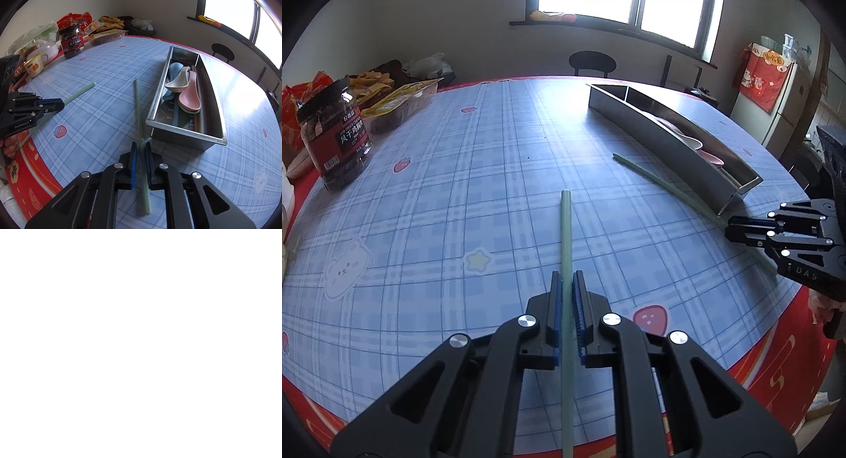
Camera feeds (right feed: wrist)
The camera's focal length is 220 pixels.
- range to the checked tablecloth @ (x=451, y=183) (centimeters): 18.2
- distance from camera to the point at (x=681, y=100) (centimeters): 47.7
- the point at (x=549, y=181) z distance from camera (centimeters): 19.1
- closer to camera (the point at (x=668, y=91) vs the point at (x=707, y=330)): point at (x=707, y=330)
